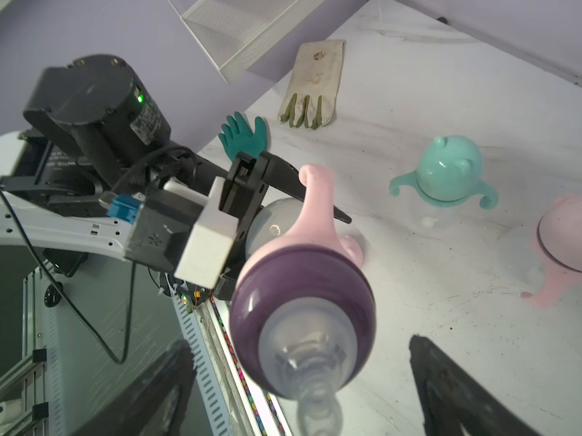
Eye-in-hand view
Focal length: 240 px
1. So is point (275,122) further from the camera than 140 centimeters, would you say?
No.
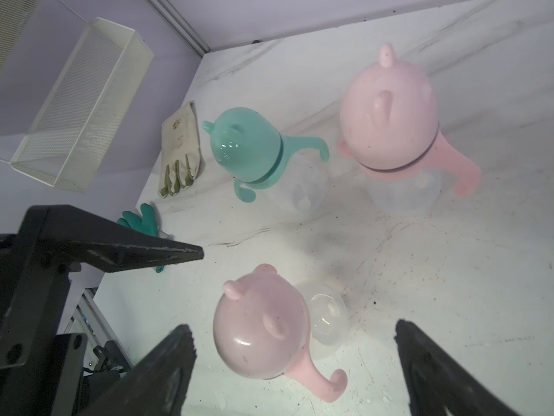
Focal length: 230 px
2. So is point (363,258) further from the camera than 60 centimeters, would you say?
No.
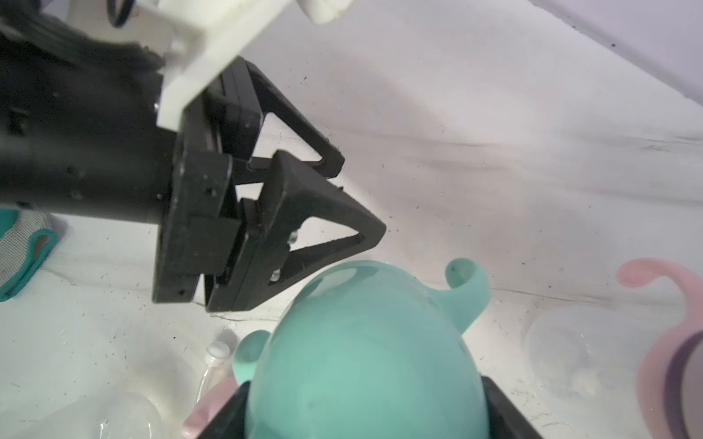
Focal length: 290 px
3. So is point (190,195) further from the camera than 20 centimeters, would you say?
No.
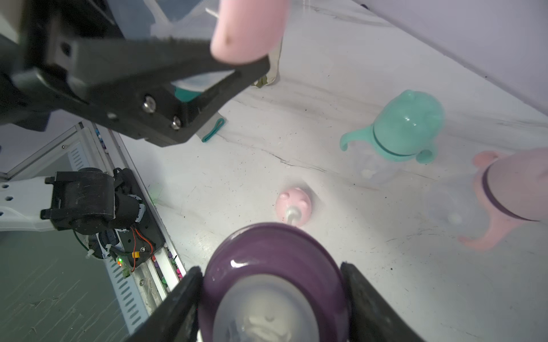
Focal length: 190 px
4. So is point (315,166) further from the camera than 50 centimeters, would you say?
No.
